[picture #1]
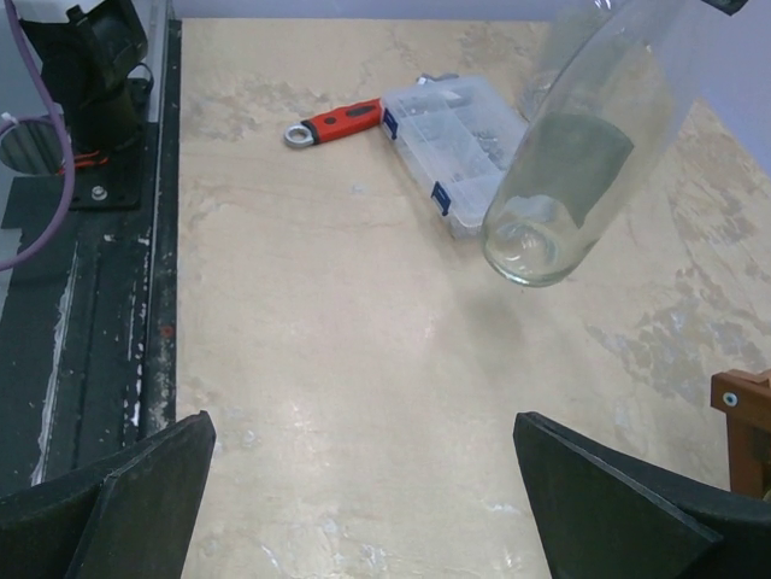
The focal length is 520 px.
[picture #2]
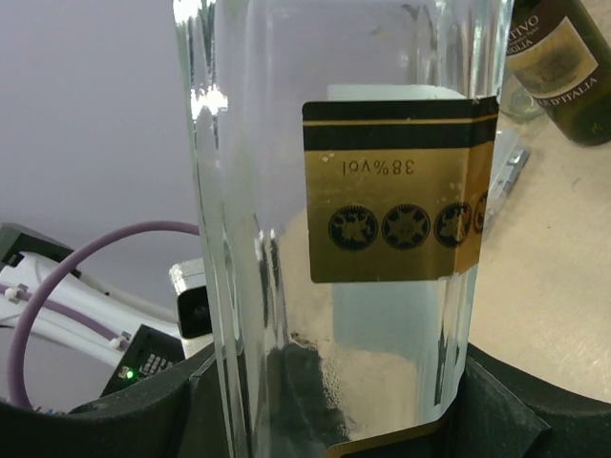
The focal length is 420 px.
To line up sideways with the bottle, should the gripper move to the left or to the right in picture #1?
right
